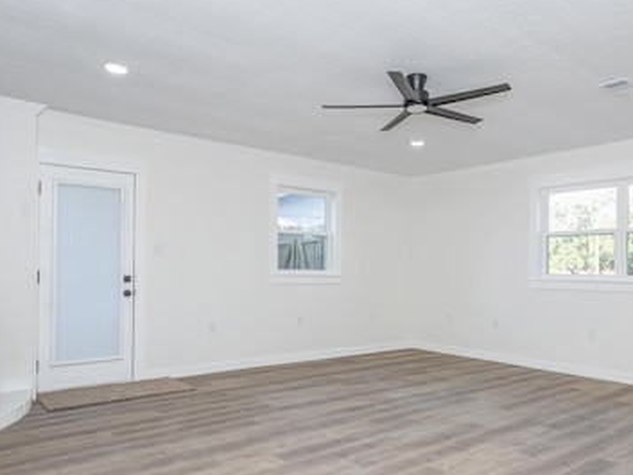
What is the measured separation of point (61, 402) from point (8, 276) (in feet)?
3.90

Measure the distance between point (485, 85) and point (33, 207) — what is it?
13.1 ft

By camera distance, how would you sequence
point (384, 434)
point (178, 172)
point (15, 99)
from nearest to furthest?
point (384, 434)
point (15, 99)
point (178, 172)

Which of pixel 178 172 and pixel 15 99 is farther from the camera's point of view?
pixel 178 172

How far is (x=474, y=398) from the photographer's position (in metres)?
4.79

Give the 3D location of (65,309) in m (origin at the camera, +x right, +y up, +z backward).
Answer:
(-2.37, -0.70, -5.30)

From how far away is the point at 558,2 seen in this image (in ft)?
9.36

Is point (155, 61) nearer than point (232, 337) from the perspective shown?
Yes

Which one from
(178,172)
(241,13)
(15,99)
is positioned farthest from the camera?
(178,172)

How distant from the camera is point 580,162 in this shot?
6.02m

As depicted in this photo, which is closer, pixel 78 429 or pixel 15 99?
pixel 78 429

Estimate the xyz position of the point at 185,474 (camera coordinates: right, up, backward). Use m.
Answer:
(-0.74, -1.36, -3.09)

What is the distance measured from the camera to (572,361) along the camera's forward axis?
5.94m

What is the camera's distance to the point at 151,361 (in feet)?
18.7

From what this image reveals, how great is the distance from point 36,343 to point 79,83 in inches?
92.6

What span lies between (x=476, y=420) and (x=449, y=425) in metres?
0.28

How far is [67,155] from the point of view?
5291 millimetres

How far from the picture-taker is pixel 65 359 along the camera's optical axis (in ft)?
17.3

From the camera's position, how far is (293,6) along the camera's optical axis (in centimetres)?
300

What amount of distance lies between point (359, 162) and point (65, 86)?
3591 millimetres

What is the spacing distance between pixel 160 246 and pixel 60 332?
1250 mm

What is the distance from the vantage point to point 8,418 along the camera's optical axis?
4.10 meters

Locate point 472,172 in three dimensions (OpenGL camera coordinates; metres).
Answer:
(2.12, 0.86, -7.24)
